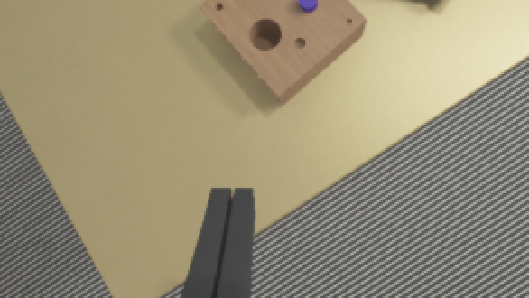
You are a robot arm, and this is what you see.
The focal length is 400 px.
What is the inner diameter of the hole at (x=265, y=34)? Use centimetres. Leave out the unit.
2.9
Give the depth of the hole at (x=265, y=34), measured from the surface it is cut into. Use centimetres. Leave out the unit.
3.3
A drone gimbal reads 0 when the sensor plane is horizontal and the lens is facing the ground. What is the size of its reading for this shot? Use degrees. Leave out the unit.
9
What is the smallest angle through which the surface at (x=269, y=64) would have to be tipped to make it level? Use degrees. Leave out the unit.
0
